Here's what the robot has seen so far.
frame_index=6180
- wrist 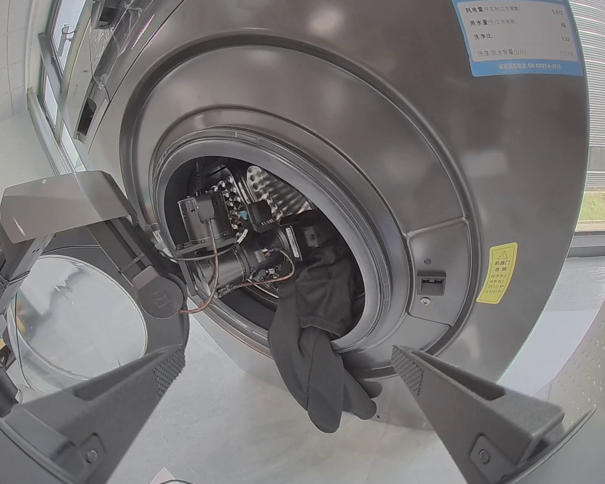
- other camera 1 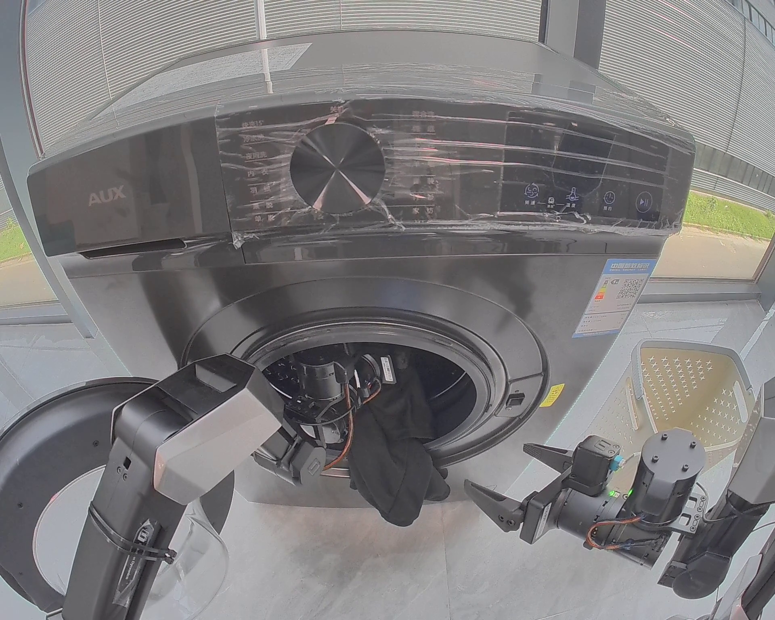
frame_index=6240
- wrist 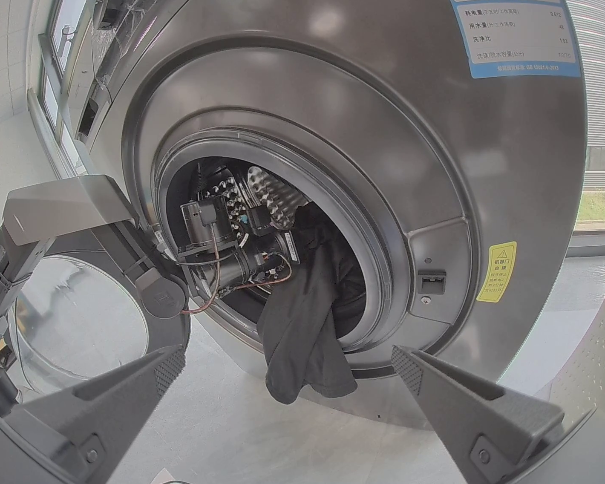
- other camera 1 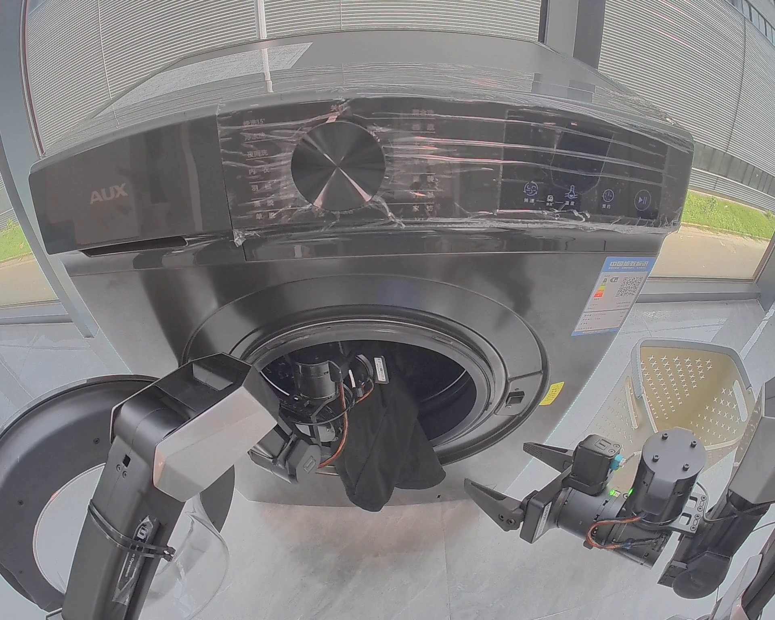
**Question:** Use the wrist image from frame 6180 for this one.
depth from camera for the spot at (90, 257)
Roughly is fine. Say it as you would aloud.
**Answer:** ten inches

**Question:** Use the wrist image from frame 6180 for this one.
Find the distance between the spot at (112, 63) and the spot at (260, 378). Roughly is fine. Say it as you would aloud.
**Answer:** twenty-nine inches

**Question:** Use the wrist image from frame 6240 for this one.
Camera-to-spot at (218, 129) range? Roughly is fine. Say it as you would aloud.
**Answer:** six inches

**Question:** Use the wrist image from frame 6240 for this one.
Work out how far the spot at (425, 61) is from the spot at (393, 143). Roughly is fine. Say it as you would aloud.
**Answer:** two inches

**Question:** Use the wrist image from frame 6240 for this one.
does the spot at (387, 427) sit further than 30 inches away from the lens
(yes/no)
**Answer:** no

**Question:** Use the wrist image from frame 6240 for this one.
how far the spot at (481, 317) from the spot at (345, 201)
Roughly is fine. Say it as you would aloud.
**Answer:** six inches

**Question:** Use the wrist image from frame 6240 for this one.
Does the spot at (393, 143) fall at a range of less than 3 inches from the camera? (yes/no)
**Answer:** no

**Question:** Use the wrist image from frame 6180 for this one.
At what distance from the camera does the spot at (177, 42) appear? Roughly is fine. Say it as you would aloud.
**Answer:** four inches

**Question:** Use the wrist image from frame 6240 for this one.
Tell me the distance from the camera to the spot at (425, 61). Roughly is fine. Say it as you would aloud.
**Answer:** three inches

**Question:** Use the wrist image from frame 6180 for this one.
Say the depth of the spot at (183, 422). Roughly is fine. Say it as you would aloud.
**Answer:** twenty inches

